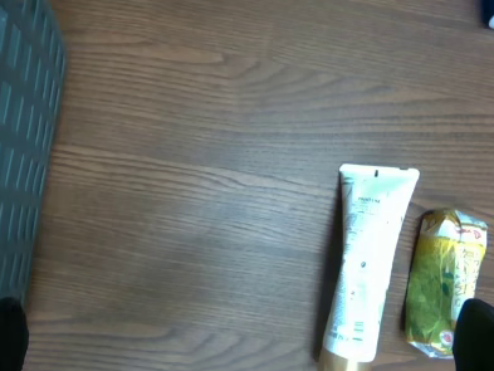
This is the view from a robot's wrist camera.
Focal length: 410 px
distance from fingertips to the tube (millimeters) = 336
